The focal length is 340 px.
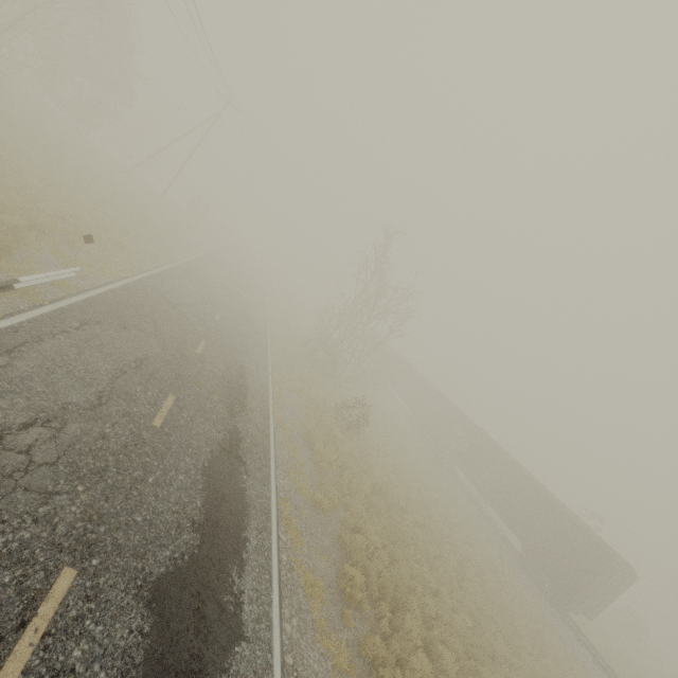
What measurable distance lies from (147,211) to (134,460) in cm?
2531

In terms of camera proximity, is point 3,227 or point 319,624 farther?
point 3,227

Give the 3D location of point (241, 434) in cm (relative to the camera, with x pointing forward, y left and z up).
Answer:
(1034, 299, -293)

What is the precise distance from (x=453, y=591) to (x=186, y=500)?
11.8 metres

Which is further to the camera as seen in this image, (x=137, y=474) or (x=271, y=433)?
(x=271, y=433)

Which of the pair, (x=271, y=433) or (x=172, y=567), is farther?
(x=271, y=433)

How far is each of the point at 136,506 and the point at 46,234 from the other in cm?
1113

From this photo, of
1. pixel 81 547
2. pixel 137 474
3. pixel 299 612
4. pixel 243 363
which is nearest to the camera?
pixel 81 547

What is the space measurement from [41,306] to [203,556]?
7218mm

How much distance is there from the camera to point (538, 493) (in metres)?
24.1

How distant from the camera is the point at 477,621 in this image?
12453mm

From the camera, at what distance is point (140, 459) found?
22.0 ft

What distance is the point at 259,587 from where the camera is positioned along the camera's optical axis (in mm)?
6520

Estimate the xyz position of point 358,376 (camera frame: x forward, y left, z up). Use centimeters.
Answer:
(2547, -147, -283)

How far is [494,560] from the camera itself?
20703 mm

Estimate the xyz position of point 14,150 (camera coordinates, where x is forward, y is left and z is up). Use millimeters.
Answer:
(15891, 15220, 8814)

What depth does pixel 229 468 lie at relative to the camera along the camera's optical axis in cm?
862

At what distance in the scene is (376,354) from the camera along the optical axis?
35.0 m

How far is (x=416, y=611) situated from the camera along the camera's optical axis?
31.6ft

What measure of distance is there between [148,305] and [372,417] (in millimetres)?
18563

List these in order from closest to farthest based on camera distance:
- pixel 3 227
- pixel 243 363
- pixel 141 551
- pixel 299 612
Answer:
pixel 141 551 → pixel 299 612 → pixel 3 227 → pixel 243 363

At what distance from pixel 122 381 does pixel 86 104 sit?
32.5 metres

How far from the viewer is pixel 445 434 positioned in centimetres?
3334
